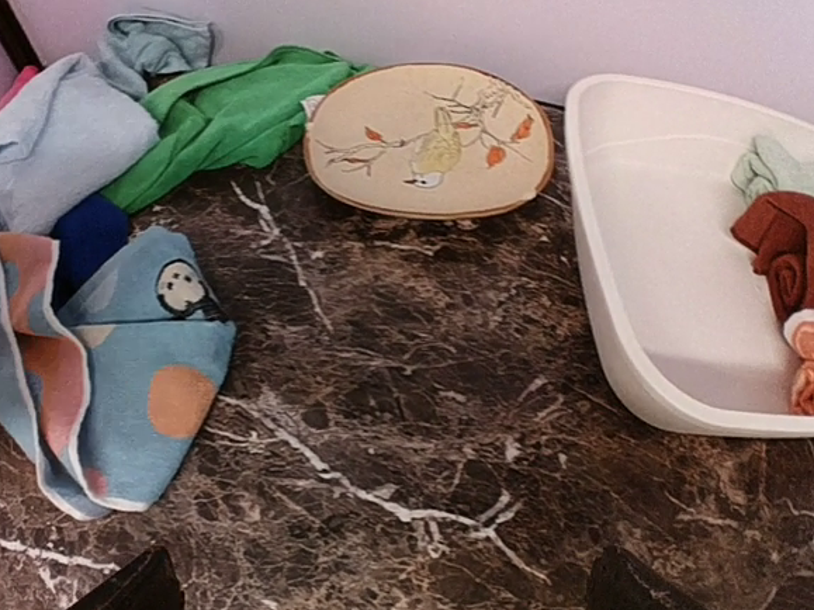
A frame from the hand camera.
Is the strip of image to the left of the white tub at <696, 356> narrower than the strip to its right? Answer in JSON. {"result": "no"}
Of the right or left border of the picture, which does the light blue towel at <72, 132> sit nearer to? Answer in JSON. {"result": "left"}
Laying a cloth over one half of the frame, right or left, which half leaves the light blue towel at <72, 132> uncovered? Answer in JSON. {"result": "right"}
